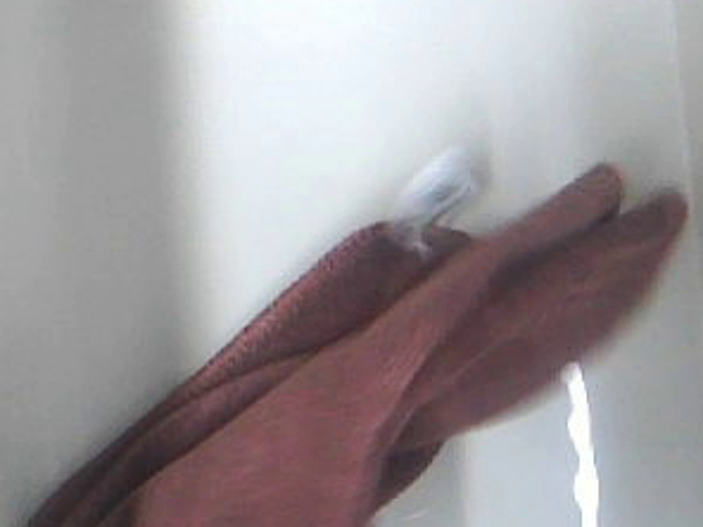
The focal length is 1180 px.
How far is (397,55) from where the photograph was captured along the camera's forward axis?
365mm

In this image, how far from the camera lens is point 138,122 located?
0.359 metres

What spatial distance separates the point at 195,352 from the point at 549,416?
0.108 metres

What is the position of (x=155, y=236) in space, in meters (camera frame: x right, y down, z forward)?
(-0.059, -0.008, 0.356)

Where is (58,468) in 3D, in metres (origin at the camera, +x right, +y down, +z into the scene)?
(-0.087, 0.061, 0.348)

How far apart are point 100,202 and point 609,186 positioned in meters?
0.152

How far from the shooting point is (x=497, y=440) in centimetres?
35.5

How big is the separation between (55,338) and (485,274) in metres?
0.128

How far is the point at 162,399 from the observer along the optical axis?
1.151 feet

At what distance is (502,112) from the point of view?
0.364 metres

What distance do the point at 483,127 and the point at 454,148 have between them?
0.036 ft

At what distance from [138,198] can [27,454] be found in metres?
0.083

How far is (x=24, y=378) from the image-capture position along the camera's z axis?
13.79 inches

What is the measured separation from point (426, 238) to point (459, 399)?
0.050 metres

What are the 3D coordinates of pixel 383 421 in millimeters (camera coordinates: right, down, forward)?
(9, 43, 320)

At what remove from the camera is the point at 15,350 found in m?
0.351

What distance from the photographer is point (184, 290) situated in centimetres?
35.5

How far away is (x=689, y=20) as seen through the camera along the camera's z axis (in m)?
0.355
